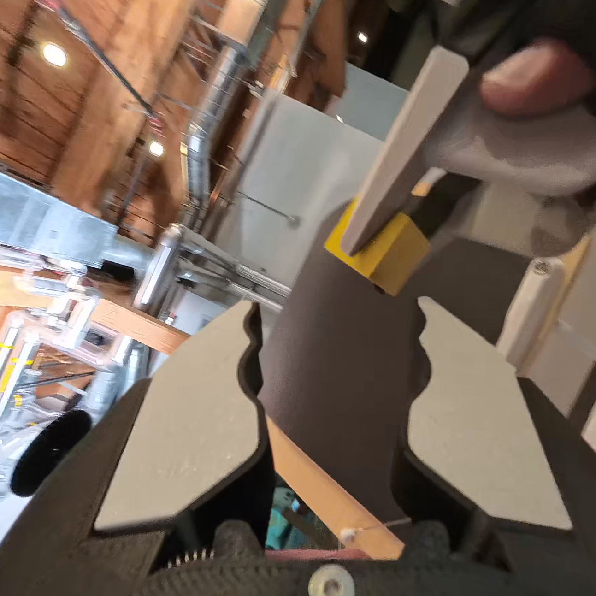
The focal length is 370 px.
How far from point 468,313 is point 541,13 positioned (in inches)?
8.80

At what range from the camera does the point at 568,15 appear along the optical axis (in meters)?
0.091

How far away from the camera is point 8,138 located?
108.29 inches

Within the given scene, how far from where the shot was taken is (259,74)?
4.237 metres

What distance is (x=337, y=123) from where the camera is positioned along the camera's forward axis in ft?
16.128

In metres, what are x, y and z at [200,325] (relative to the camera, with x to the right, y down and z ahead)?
(-1.046, 0.350, 4.235)

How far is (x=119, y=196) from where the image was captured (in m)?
3.933

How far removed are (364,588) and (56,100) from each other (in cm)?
362.9

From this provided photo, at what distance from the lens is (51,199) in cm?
211.9

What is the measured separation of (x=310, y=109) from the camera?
496.1 centimetres

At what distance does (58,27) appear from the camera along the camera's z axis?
278.6cm

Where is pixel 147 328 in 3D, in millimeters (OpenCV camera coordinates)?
(-1098, 262, 2893)

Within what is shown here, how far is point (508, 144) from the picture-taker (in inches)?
4.19

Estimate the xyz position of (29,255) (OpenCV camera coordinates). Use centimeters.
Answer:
(-155.3, -21.9, 240.0)
